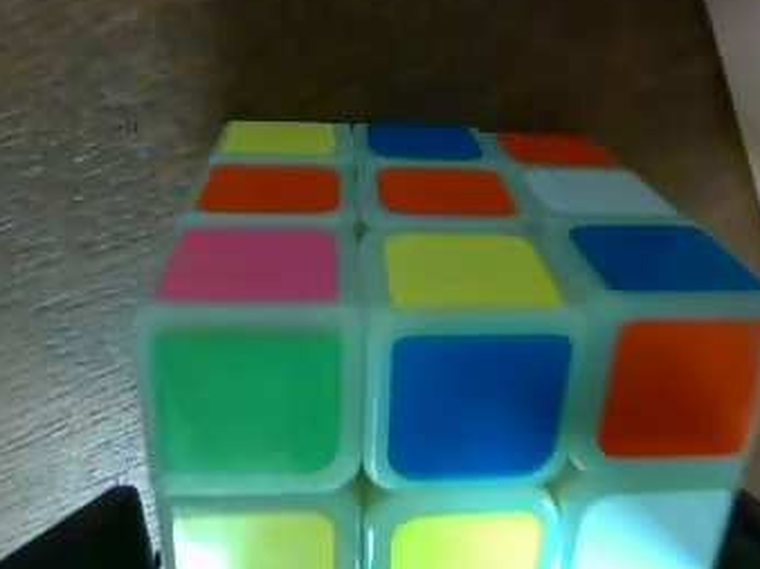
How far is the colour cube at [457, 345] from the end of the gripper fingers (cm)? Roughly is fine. 4 centimetres
